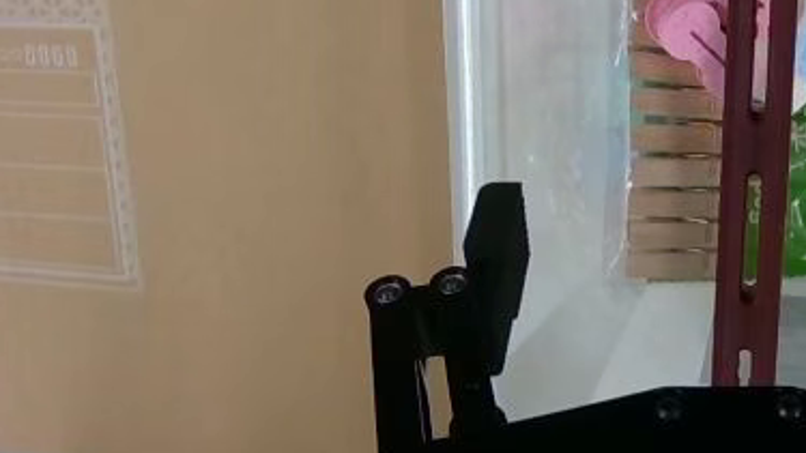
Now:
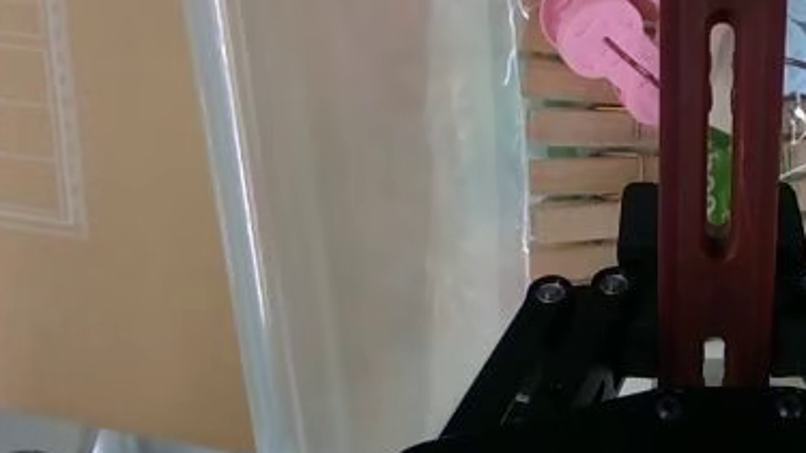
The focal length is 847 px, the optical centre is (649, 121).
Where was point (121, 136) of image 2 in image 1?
[170, 193]
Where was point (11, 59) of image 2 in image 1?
[69, 128]
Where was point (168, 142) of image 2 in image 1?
[213, 196]
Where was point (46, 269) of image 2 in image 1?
[104, 324]
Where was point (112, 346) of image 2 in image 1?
[167, 395]
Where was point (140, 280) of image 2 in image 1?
[191, 329]
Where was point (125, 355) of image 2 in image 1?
[180, 403]
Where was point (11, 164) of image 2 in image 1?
[70, 226]
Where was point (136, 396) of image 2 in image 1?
[191, 442]
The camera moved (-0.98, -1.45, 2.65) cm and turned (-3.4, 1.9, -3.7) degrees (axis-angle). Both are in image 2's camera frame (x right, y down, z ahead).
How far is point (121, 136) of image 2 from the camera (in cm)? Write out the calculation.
Same point in image 1: (170, 193)
Lens distortion: small
Without the rotation = (170, 193) rotated by (3.4, -1.9, 3.7) degrees = (131, 111)
Shift in y = 111 - 136 = -25 px
Pixels from centre = 111 - 121 = -10 px
Depth = (focal length * move down - pixels from centre * move ahead) / shift = (847 * (-1.45) - (-10) * 2.65) / (-25) = (-1228.15 - (-26.5)) / (-25) = -1201.65 / (-25) = 48.1 cm
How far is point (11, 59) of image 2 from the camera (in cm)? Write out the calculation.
Same point in image 1: (69, 128)
Lens distortion: too large to triangulate
Depth by eye ~ 48.2 cm
